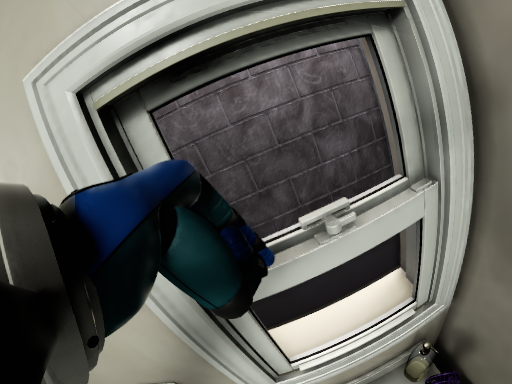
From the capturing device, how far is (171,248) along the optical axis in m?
0.08

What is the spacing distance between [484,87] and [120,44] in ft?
1.59

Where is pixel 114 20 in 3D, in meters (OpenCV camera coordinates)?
(-0.140, -0.170, 0.153)

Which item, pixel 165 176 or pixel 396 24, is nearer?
pixel 165 176

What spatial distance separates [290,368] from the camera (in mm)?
416

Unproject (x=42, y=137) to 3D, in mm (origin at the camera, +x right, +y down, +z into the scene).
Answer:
(-238, -61, 173)

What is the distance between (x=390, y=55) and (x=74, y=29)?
1.356ft

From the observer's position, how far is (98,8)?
0.15m

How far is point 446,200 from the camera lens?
0.994ft

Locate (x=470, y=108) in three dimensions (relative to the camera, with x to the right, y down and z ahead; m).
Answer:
(0.331, -0.129, 0.229)

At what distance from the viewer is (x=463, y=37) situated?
0.19 metres

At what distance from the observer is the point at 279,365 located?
15.87 inches

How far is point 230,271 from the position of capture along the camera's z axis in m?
0.09

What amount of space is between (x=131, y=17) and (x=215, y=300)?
24.8 centimetres

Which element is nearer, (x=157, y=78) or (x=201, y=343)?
(x=157, y=78)

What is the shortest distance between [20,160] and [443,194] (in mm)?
646

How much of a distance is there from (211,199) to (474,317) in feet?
2.29

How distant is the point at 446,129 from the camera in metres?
0.25

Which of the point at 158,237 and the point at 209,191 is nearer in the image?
the point at 158,237

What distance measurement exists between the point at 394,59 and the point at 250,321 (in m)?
0.47

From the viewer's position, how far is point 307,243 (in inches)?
12.52

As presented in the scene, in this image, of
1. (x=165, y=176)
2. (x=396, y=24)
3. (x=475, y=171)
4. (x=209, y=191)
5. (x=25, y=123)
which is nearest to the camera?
(x=165, y=176)

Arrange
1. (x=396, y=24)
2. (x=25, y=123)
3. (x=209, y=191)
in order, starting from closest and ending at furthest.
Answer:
(x=209, y=191) → (x=25, y=123) → (x=396, y=24)
